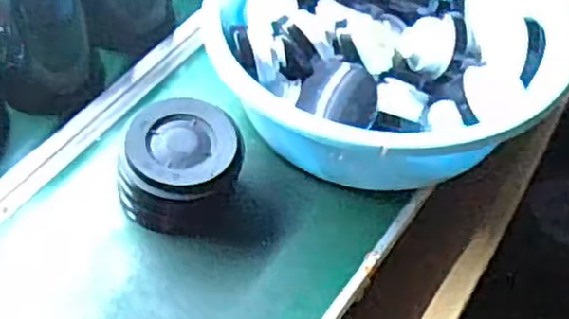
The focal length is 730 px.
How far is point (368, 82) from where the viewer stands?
749 mm

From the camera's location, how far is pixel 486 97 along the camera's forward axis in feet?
2.525

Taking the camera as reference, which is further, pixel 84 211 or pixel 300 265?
pixel 84 211

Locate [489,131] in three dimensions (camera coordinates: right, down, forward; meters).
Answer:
(0.200, -0.028, 0.751)

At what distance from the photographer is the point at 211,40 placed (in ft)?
2.436

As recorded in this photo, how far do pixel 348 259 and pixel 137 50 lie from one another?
391mm

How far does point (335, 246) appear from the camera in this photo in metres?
0.753

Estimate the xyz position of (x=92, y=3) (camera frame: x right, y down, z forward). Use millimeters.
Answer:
(-223, -183, 832)

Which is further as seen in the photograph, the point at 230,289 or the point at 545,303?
the point at 545,303

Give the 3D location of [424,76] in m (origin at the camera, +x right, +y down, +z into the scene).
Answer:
(0.150, -0.091, 0.818)

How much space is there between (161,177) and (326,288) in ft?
0.629

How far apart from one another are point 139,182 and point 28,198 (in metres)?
0.167

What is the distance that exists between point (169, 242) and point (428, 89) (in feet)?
1.063

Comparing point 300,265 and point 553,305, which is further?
point 553,305

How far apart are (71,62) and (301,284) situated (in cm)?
38.4

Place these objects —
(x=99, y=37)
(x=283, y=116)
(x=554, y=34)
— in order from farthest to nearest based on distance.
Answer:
(x=99, y=37)
(x=554, y=34)
(x=283, y=116)

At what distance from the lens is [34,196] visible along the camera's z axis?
2.567ft

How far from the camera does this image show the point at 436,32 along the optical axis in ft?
2.688

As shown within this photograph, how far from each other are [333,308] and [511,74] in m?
0.307

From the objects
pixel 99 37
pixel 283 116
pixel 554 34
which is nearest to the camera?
pixel 283 116

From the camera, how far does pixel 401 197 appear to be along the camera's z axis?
0.791 metres

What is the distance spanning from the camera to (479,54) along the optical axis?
82.0 centimetres

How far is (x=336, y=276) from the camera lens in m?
0.727
